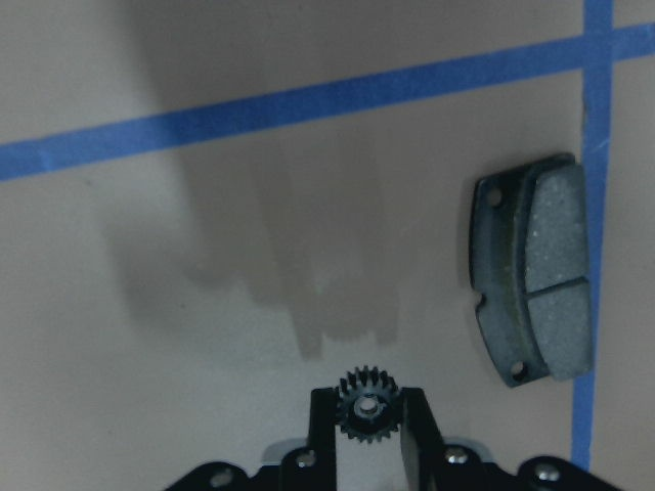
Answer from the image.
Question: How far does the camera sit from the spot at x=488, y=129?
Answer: 155 mm

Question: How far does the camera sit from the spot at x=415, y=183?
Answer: 157 mm

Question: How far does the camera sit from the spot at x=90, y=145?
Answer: 136 mm

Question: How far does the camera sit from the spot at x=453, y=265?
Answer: 170 mm

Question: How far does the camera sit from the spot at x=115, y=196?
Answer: 142 mm

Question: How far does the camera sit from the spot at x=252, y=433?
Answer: 181 mm

